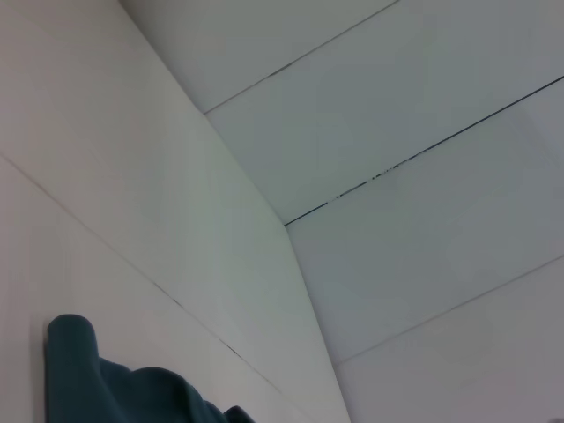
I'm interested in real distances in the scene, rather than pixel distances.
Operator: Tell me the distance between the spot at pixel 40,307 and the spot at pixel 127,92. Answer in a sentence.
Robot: The 3D distance between the spot at pixel 40,307 and the spot at pixel 127,92 comes to 42.7 centimetres.
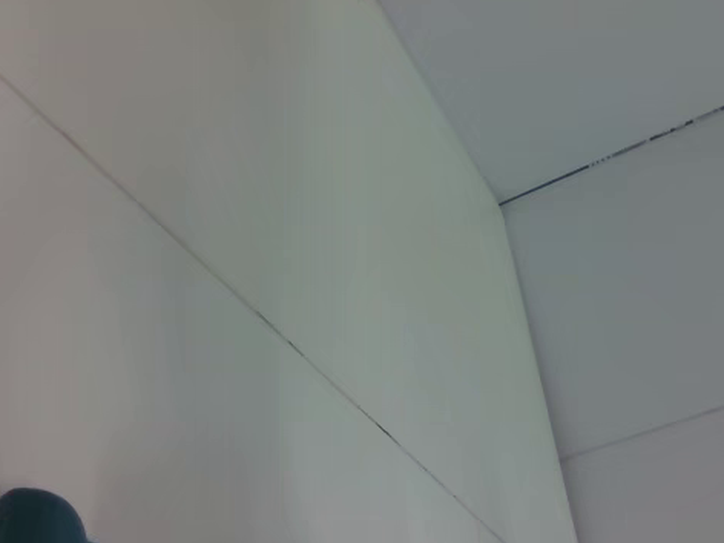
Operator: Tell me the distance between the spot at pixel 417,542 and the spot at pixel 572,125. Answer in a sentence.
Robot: The 3D distance between the spot at pixel 417,542 and the spot at pixel 572,125 comes to 73.3 centimetres.
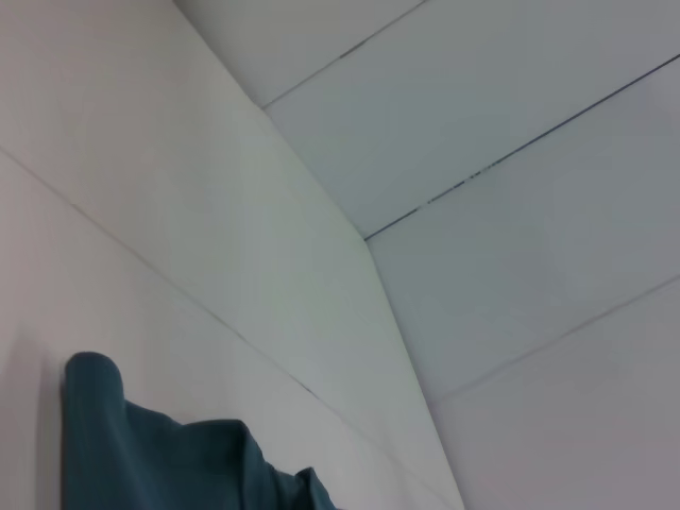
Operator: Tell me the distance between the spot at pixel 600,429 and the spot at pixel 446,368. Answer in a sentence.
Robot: The 3D distance between the spot at pixel 600,429 and the spot at pixel 446,368 comes to 25.9 centimetres.
